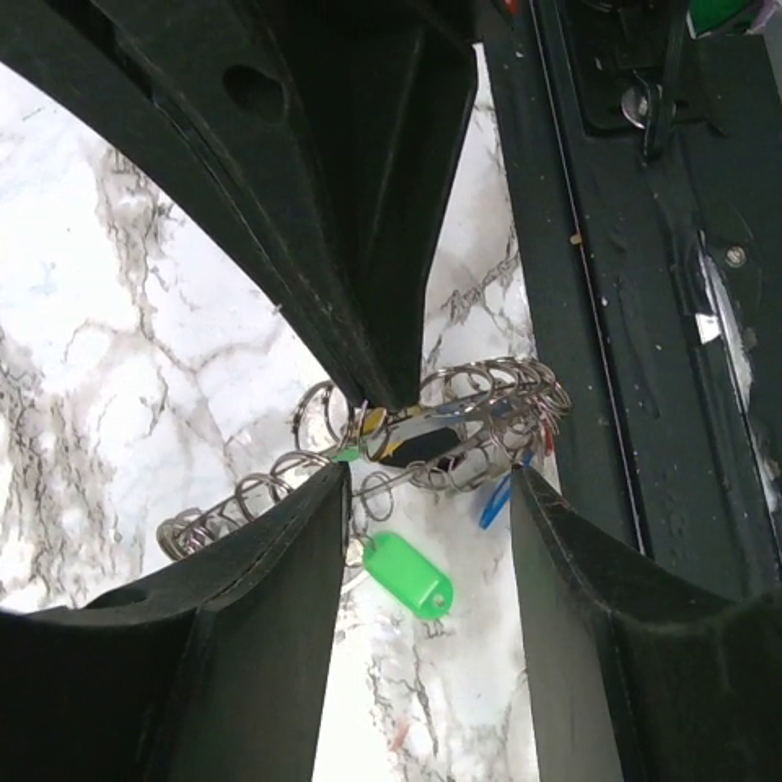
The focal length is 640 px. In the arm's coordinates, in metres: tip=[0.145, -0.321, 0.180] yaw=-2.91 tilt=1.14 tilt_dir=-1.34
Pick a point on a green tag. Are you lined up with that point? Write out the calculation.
Green tag: pixel (406, 574)
Spot straight below the gripper: (443, 526)
Error right in the image ≈ -0.017 m
Error up in the image ≈ -0.022 m
Image right, in the arm's axes = (cos(yaw), sin(yaw)) = (cos(-2.91), sin(-2.91)) = (-0.973, -0.230)
Image up, in the arm's axes = (-sin(yaw), cos(yaw)) = (0.230, -0.973)
Move = error right · image right + error up · image up = -0.017 · (-0.973, -0.230) + (-0.022) · (0.230, -0.973) = (0.011, 0.025) m
Target = tip + move = (0.145, -0.321) + (0.011, 0.025) = (0.156, -0.296) m
Length of the move = √(0.011² + 0.025²) = 0.027 m
Lined up (within 0.02 m)? 0.027 ≥ 0.02, so no
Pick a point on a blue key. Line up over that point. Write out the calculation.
Blue key: pixel (496, 504)
Spot straight below the gripper: (443, 526)
Error right in the image ≈ 0.025 m
Error up in the image ≈ 0.011 m
Image right, in the arm's axes = (cos(yaw), sin(yaw)) = (cos(-2.91), sin(-2.91)) = (-0.973, -0.230)
Image up, in the arm's axes = (-sin(yaw), cos(yaw)) = (0.230, -0.973)
Move = error right · image right + error up · image up = 0.025 · (-0.973, -0.230) + 0.011 · (0.230, -0.973) = (-0.022, -0.016) m
Target = tip + move = (0.145, -0.321) + (-0.022, -0.016) = (0.123, -0.337) m
Length of the move = √((-0.022)² + (-0.016)²) = 0.027 m
Lined up before the move (within 0.02 m)? 0.027 ≥ 0.02, so no
